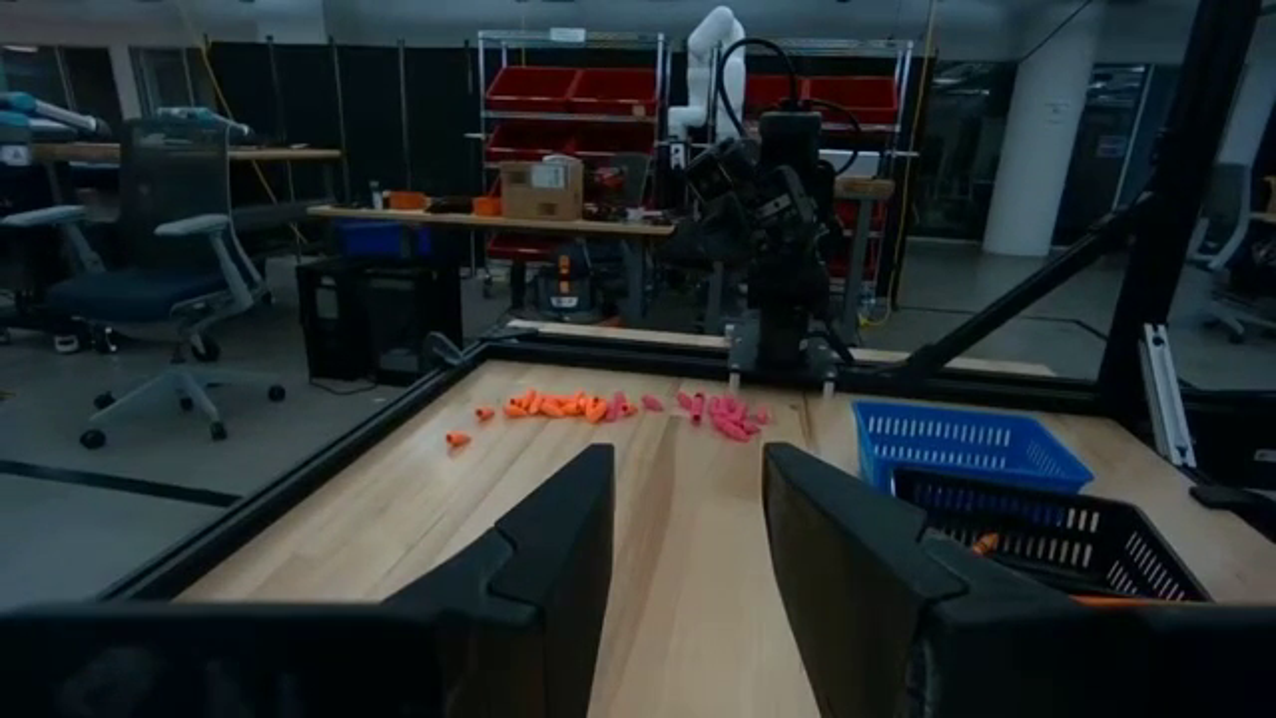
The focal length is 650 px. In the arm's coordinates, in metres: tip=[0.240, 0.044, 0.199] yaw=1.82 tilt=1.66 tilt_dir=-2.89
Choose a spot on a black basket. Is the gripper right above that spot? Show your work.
Black basket: pixel (1083, 541)
Where the gripper would land: below the image
Offset right in the image ≈ 0.292 m
Offset up in the image ≈ 0.286 m
Image right, in the arm's axes = (cos(yaw), sin(yaw)) = (cos(1.82), sin(1.82)) = (-0.247, 0.969)
Image up, in the arm's axes = (-sin(yaw), cos(yaw)) = (-0.969, -0.247)
Move = offset right * image right + offset up * image up = 0.292 * (-0.247, 0.969) + 0.286 * (-0.969, -0.247) = (-0.349, 0.212) m
New position = tip + move = (0.240, 0.044) + (-0.349, 0.212) = (-0.109, 0.256) m
Length of the move = sqrt((-0.349)^2 + 0.212^2) = 0.408 m
Lined up (within 0.02 m)? 0.408 >= 0.02, so no
